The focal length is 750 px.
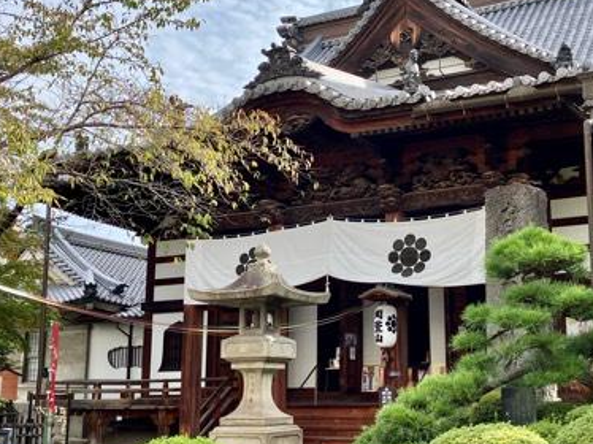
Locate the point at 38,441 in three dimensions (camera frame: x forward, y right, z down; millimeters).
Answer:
(15159, -4974, 4272)

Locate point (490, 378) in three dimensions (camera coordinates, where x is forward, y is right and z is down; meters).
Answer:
(8.34, 2.20, 1.77)

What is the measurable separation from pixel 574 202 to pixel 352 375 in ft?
19.9

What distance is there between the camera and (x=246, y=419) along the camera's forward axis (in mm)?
9005

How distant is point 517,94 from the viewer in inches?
429

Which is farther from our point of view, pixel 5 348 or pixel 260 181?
pixel 5 348

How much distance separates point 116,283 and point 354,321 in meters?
15.6

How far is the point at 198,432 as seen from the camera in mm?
14848

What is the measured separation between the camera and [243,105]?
44.7ft

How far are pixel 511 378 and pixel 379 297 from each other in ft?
16.3

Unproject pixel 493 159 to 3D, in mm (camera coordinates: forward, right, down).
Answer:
(12466, 3323, -1058)

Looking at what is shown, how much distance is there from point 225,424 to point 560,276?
4.72m

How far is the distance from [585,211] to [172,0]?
752cm

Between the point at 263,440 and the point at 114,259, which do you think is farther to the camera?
the point at 114,259

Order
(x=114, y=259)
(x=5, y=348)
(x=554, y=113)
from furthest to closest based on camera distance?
1. (x=114, y=259)
2. (x=5, y=348)
3. (x=554, y=113)

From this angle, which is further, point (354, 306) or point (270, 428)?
point (354, 306)

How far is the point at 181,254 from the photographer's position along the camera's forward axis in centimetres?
1713

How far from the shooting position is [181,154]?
1056cm

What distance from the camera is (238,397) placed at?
1566 centimetres

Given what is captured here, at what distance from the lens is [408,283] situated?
12500 mm

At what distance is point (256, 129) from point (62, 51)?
2975 mm

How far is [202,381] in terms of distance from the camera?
1516cm

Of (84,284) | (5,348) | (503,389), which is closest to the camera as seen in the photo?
(503,389)
